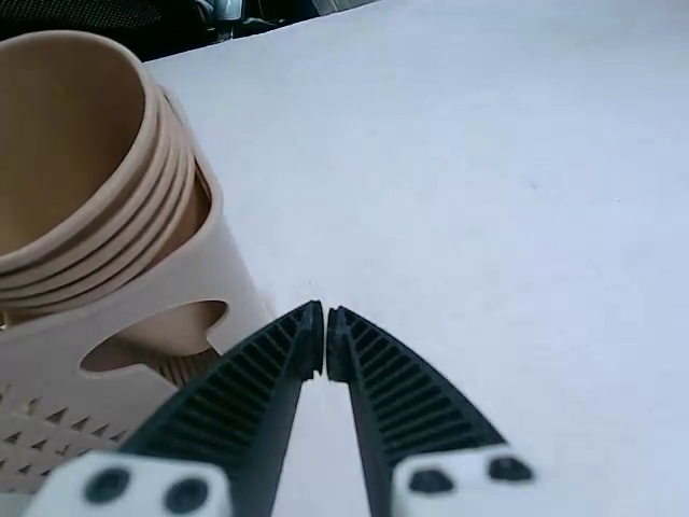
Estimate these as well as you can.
**Judging from the image, how far is pixel <272, 241> from the cups @ <75, 151> (millimetres)?**
The distance is about 165mm.

**What's the spatial distance between pixel <468, 40> and pixel <325, 26> (millimetres)?**
123mm or so.

**Estimate depth: the cups @ <75, 151>. Measure in millimetres.**
That's 163mm.

**What's the distance between pixel <106, 464> and pixel <276, 282> (millimetres)?**
Roughly 229mm.

**From where the camera is, is pixel <272, 241> the more distant one compared to pixel <468, 40>?**
nope

